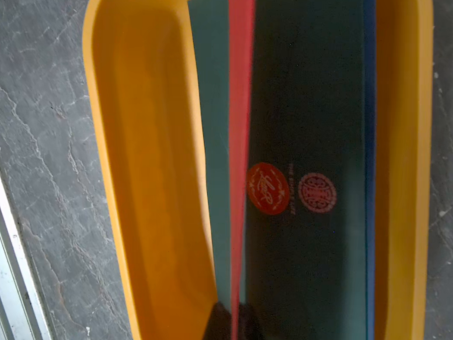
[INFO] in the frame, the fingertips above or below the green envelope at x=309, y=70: Below
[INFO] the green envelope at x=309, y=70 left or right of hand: Right
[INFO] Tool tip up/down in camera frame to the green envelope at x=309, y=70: Up
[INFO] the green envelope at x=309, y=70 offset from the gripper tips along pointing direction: 7.8cm
